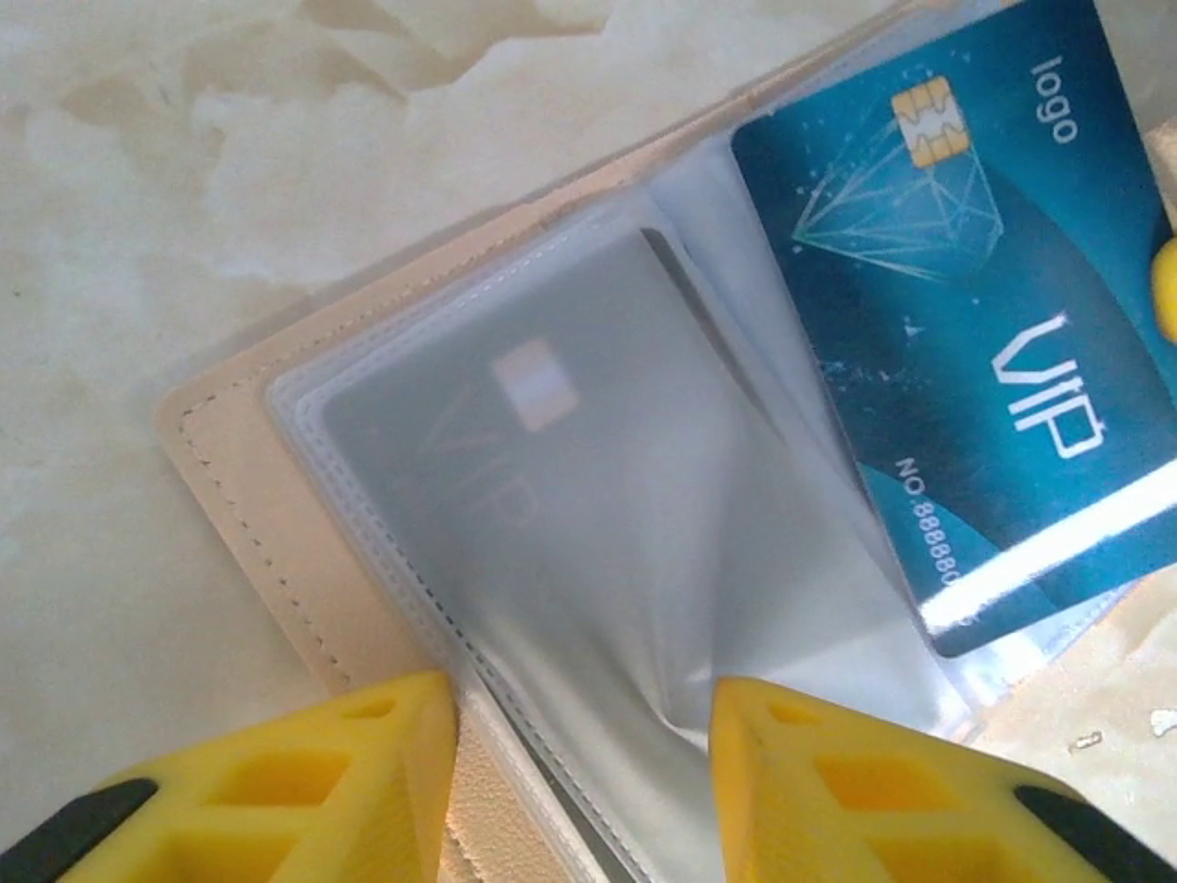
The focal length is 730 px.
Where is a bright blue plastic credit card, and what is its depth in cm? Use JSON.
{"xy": [959, 201], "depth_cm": 10.5}
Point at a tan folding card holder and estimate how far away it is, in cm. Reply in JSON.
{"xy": [234, 458], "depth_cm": 9.8}
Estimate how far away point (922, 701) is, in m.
0.110
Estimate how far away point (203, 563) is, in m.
0.096
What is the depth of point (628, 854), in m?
0.102
